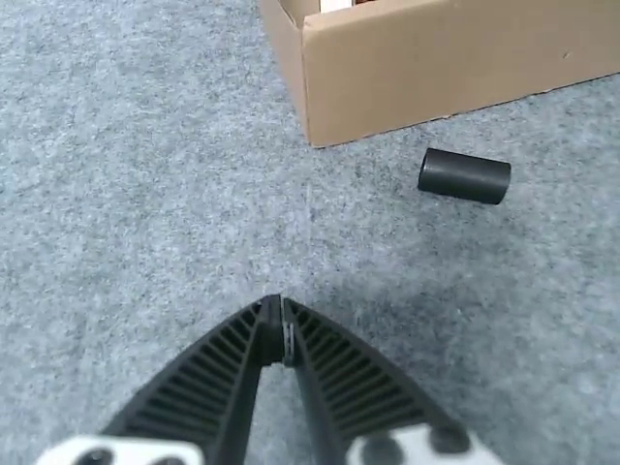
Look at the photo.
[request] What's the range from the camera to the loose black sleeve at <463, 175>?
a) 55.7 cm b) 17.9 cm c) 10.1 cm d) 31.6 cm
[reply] b
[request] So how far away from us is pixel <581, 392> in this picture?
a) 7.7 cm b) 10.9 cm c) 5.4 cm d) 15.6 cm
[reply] d
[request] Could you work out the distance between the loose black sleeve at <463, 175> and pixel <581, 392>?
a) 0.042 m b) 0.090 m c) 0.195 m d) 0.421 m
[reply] b
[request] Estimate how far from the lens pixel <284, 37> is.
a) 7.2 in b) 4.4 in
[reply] a
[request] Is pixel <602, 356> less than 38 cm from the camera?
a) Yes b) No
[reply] a
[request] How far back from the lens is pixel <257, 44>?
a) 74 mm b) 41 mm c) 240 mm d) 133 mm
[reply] c
